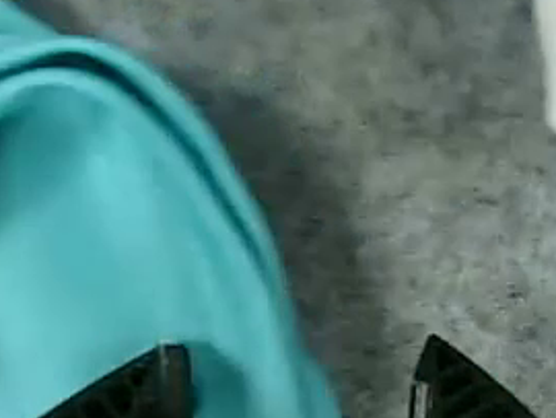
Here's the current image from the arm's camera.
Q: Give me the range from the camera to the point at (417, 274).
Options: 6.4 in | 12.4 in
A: 6.4 in
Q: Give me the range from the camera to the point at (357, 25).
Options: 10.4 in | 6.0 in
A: 6.0 in
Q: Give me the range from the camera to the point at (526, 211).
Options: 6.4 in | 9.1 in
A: 6.4 in
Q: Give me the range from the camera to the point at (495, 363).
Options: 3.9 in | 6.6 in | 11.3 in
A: 6.6 in
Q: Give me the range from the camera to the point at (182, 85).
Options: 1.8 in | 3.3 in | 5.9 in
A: 5.9 in
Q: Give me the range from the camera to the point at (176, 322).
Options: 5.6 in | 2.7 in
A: 5.6 in
